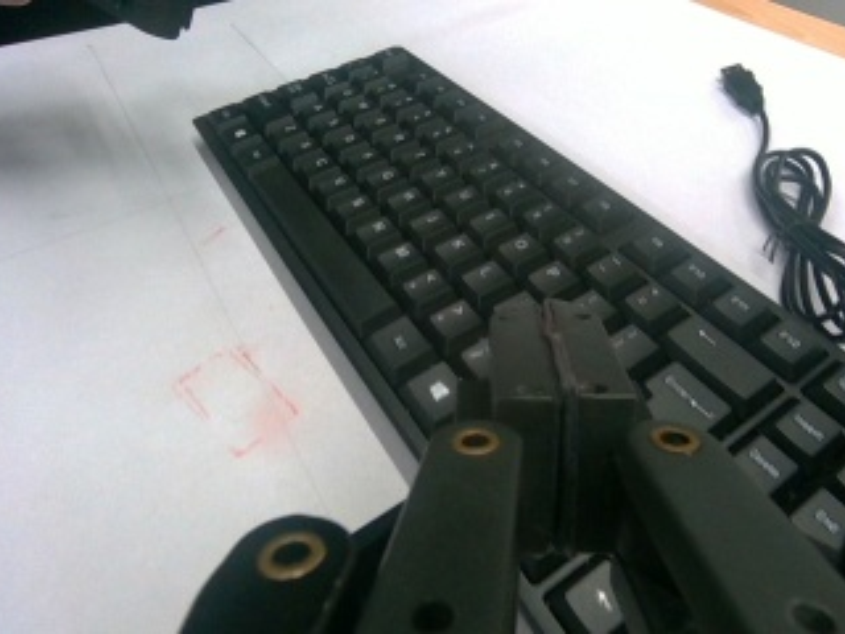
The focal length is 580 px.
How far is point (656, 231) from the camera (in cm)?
21.7
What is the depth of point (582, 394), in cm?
7.8
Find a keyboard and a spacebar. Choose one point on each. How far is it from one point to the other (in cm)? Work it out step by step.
Keyboard: pixel (431, 217), depth ≈ 22.6 cm
Spacebar: pixel (363, 299), depth ≈ 20.0 cm
Difference in the image plane ≈ 3.9 cm
Depth difference = 22.6 - 20.0 = 2.6 cm
Total distance = √(difference in the image plane² + depth difference²) = √(3.9² + 2.6²) = 4.7 cm
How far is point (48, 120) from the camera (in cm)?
32.2
